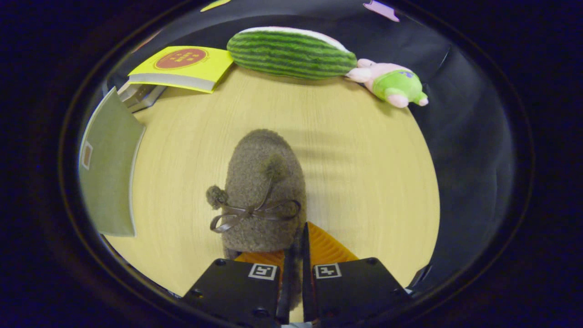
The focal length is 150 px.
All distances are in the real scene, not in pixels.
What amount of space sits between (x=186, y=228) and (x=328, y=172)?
222 mm

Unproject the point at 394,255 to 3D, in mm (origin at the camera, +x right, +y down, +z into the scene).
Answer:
(169, 178, 157)

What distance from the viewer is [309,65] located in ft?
0.686

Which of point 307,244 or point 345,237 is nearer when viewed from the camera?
point 307,244

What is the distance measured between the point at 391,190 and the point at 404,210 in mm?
55

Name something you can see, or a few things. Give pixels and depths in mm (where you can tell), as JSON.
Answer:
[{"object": "striped green watermelon plush", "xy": [291, 52]}, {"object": "grey-green panel", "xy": [109, 168]}, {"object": "yellow booklet", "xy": [184, 66]}, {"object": "wooden table", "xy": [364, 182], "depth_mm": 205}, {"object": "fuzzy brown shoe", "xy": [266, 191], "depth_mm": 118}]

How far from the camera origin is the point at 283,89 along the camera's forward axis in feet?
0.871

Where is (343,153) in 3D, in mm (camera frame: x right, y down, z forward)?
(75, -22, 220)

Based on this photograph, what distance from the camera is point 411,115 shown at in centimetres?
32.4

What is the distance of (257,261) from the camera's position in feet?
0.250

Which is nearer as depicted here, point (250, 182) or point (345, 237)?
point (250, 182)

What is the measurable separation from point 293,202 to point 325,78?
304 mm

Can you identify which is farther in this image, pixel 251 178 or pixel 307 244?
pixel 251 178

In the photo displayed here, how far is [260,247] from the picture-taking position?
0.091 meters

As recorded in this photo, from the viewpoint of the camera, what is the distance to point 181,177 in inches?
6.54

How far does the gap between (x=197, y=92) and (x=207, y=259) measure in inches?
14.65

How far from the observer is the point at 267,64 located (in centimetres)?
21.8

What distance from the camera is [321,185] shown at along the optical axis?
193mm
